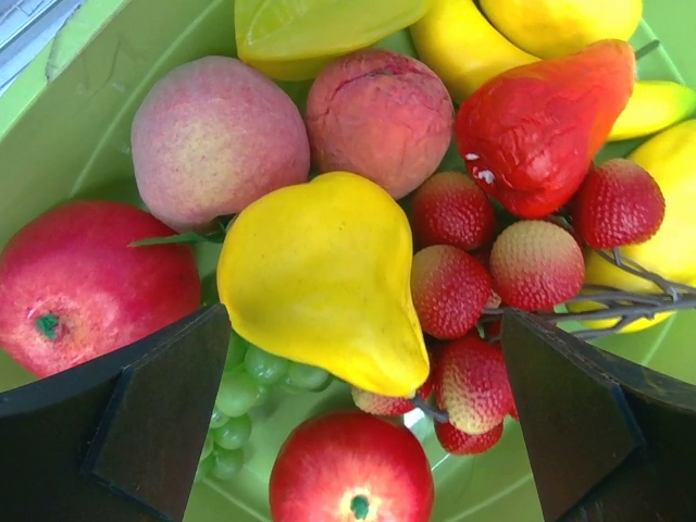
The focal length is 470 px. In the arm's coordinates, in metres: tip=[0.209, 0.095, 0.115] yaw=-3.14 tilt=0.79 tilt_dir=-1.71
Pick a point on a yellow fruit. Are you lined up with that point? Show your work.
Yellow fruit: at (315, 256)
Spot straight below the gripper: (359, 316)
Gap right in the picture ≈ -0.014 m
Gap up in the picture ≈ 0.021 m
Picture right, in the arm's axes = (cos(yaw), sin(yaw)) = (cos(-3.14), sin(-3.14)) = (-1.000, -0.002)
Picture up, in the arm's axes = (-sin(yaw), cos(yaw)) = (0.002, -1.000)
Move = gap right × picture right + gap up × picture up = -0.014 × (-1.000, -0.002) + 0.021 × (0.002, -1.000) = (0.014, -0.021) m
New position = tip + move = (0.209, 0.095) + (0.014, -0.021) = (0.223, 0.074) m
Distance to move = √(0.014² + (-0.021)²) = 0.025 m
Lined up (within 0.02 m)? 0.025 ≥ 0.02, so no
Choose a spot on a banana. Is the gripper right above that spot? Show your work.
Banana: at (465, 51)
Spot straight below the gripper: (359, 316)
Gap right in the picture ≈ 0.055 m
Gap up in the picture ≈ 0.108 m
Picture right, in the arm's axes = (cos(yaw), sin(yaw)) = (cos(-3.14), sin(-3.14)) = (-1.000, -0.002)
Picture up, in the arm's axes = (-sin(yaw), cos(yaw)) = (0.002, -1.000)
Move = gap right × picture right + gap up × picture up = 0.055 × (-1.000, -0.002) + 0.108 × (0.002, -1.000) = (-0.055, -0.108) m
New position = tip + move = (0.209, 0.095) + (-0.055, -0.108) = (0.154, -0.013) m
Distance to move = √((-0.055)² + (-0.108)²) = 0.121 m
Lined up (within 0.02 m)? 0.121 ≥ 0.02, so no
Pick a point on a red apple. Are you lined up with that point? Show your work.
Red apple: at (88, 293)
Spot straight below the gripper: (359, 316)
Gap right in the picture ≈ -0.095 m
Gap up in the picture ≈ 0.006 m
Picture right, in the arm's axes = (cos(yaw), sin(yaw)) = (cos(-3.14), sin(-3.14)) = (-1.000, -0.002)
Picture up, in the arm's axes = (-sin(yaw), cos(yaw)) = (0.002, -1.000)
Move = gap right × picture right + gap up × picture up = -0.095 × (-1.000, -0.002) + 0.006 × (0.002, -1.000) = (0.095, -0.006) m
New position = tip + move = (0.209, 0.095) + (0.095, -0.006) = (0.304, 0.089) m
Distance to move = √(0.095² + (-0.006)²) = 0.095 m
Lined up (within 0.02 m)? 0.095 ≥ 0.02, so no
